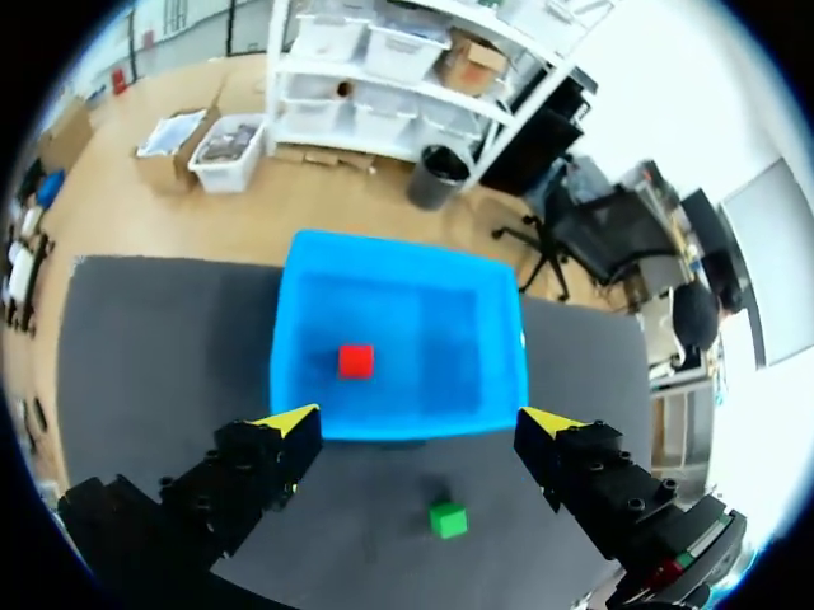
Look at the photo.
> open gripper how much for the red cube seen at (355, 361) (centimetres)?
~3.4cm
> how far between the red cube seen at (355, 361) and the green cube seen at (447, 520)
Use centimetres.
~19.3cm
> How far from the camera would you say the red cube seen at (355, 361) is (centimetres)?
~23.4cm
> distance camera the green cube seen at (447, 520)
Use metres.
~0.215m
